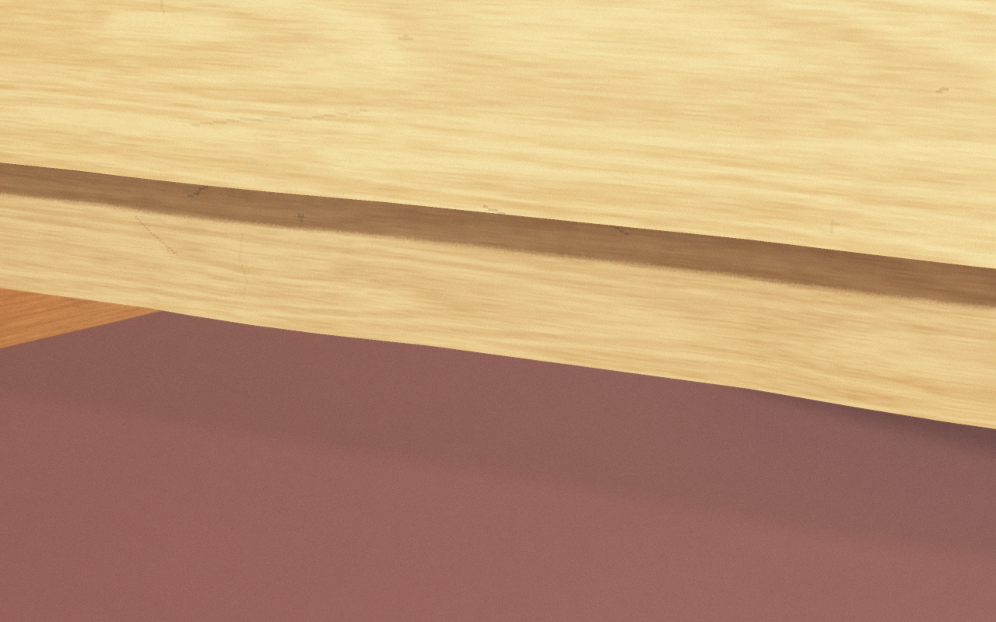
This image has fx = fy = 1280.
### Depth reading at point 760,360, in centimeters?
23.0 cm.

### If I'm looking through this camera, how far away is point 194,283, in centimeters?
26.1 cm.

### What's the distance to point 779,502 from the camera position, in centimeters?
43.7 cm.

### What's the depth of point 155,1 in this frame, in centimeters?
22.5 cm.

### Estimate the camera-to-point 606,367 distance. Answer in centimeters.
24.0 cm.

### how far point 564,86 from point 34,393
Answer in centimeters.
36.9 cm.

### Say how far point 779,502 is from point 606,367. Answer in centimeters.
21.8 cm.

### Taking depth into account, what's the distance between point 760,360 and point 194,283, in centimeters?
11.4 cm.

